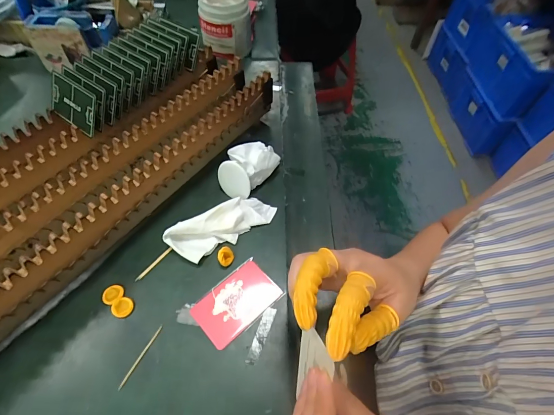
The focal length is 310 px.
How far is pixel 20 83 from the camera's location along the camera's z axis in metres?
0.540

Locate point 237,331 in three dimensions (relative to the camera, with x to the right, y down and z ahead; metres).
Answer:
(-0.041, 0.127, 0.317)

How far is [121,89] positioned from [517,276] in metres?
0.438

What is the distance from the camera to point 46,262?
0.939 ft

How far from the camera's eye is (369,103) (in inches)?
67.38

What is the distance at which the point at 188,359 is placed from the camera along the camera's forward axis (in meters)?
0.299

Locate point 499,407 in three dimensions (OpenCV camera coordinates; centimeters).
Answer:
(16.3, 14.7, 22.7)

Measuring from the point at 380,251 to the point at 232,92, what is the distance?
95.5 cm

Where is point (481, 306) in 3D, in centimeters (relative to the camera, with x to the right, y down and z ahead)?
(16.5, 8.0, 25.0)

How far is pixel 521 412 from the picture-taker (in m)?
0.213

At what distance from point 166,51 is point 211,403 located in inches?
16.07

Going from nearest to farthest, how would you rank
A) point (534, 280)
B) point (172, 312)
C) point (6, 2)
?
point (534, 280)
point (172, 312)
point (6, 2)

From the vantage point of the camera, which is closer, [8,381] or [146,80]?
[8,381]

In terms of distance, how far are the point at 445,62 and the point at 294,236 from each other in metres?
1.911

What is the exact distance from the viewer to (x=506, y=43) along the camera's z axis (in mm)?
1373

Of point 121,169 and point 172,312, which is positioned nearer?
point 172,312

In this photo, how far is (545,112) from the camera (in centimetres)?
121.1

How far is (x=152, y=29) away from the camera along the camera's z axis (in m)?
0.430

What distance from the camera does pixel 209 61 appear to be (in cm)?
47.8

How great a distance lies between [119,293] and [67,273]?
0.053m

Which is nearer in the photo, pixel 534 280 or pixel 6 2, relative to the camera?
pixel 534 280

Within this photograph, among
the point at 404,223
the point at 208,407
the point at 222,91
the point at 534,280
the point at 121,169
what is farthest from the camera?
the point at 404,223

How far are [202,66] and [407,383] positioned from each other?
19.05 inches
